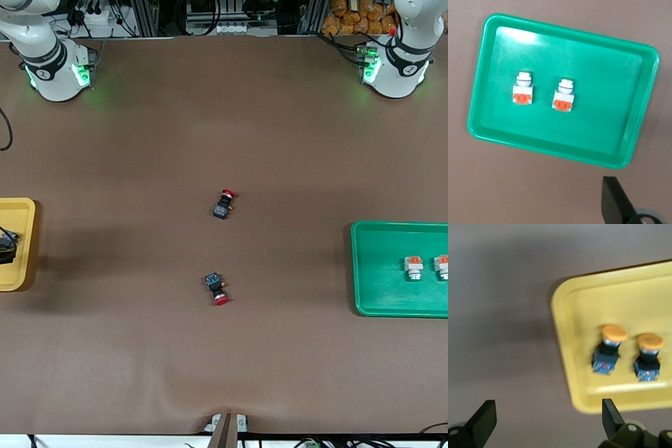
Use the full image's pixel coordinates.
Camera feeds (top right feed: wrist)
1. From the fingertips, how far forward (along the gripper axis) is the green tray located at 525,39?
373 mm
